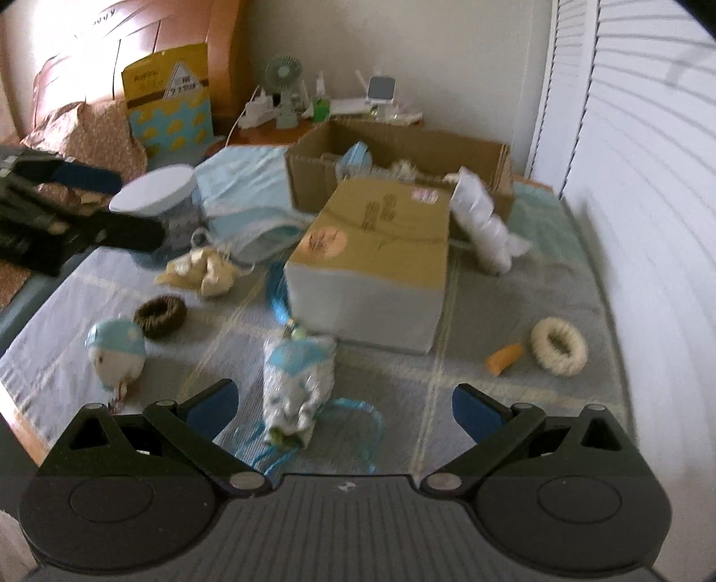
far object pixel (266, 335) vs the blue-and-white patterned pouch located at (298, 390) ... Pixel (266, 335)
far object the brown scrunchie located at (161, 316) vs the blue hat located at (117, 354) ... The brown scrunchie
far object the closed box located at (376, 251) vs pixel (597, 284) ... Pixel (597, 284)
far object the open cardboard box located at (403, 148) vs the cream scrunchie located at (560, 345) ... The open cardboard box
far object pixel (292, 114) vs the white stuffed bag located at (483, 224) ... Pixel (292, 114)
